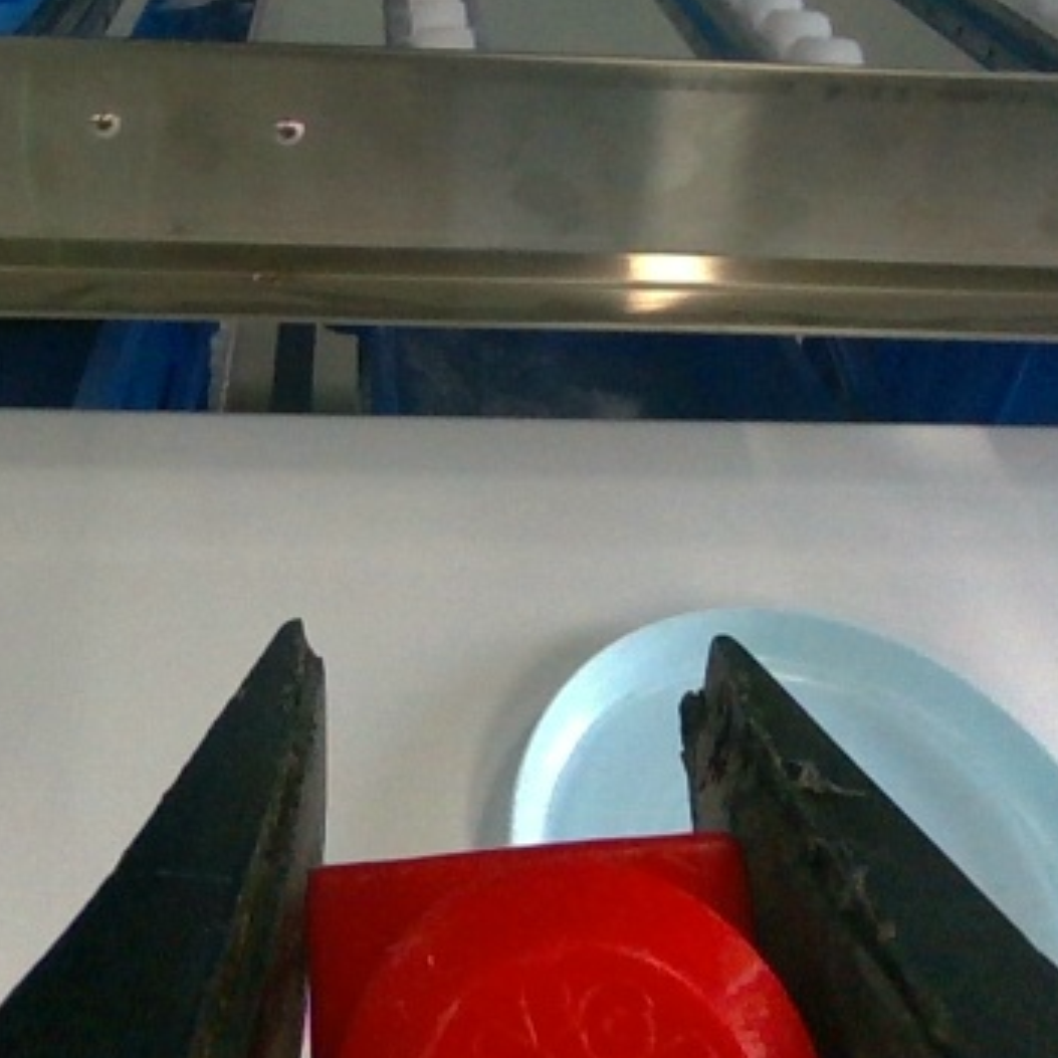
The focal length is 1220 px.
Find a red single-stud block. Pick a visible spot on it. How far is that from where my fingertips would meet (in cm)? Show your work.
Where the fingertips would meet: at (498, 671), depth ≈ 10.1 cm
Red single-stud block: at (544, 969), depth ≈ 7.0 cm
Forward = object depth - fingertip depth = 7.0 - 10.1 = -3.1 cm
Right of the fingertips ≈ 0.0 cm
Down from the fingertips ≈ 1.0 cm
Total distance = sqrt(forward^2 + right^2 + down^2) = sqrt((-3.1)^2 + 0.0^2 + 1.0^2) = 3.3 cm
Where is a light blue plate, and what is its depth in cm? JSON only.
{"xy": [987, 791], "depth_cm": 39.1}
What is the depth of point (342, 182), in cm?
39.2
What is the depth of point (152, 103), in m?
0.373
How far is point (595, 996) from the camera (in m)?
0.068
